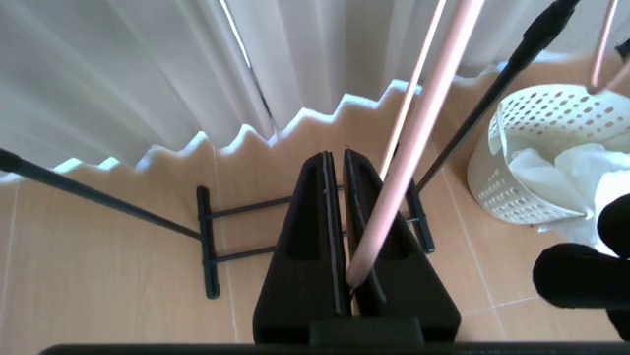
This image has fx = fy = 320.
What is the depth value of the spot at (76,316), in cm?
113.3 cm
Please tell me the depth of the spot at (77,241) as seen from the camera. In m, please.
1.236 m
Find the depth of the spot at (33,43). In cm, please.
72.7 cm
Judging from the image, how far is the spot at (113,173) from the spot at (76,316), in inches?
21.5 in
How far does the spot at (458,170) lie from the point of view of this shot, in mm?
1197 mm
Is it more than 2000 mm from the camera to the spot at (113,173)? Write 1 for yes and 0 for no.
0
